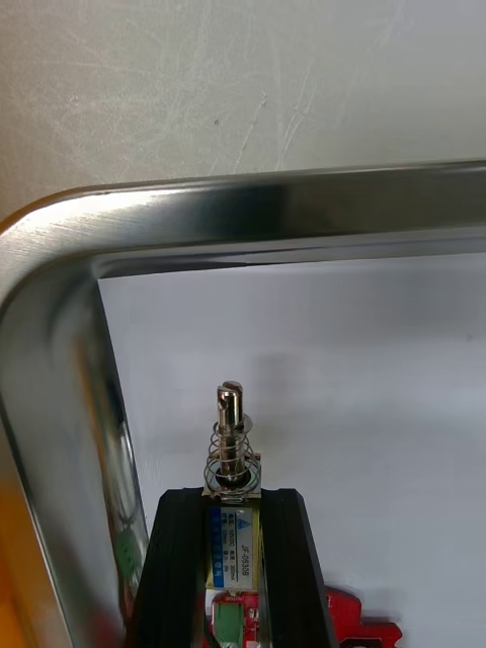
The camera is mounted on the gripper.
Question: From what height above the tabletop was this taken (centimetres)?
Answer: about 10.6 cm

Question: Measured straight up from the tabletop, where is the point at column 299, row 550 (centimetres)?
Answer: about 4.4 cm

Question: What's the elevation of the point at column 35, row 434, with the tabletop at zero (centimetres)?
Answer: about 2.1 cm

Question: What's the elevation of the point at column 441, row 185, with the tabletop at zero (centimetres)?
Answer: about 3.1 cm

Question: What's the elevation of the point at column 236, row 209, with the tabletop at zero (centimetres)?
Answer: about 3.1 cm

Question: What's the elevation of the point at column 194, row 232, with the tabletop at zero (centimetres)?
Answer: about 3.0 cm

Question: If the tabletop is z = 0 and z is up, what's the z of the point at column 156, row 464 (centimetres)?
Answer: about 0.0 cm

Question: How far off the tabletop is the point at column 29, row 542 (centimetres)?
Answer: about 2.8 cm

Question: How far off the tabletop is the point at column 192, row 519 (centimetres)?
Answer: about 3.4 cm

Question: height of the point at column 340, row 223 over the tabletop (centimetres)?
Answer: about 3.1 cm

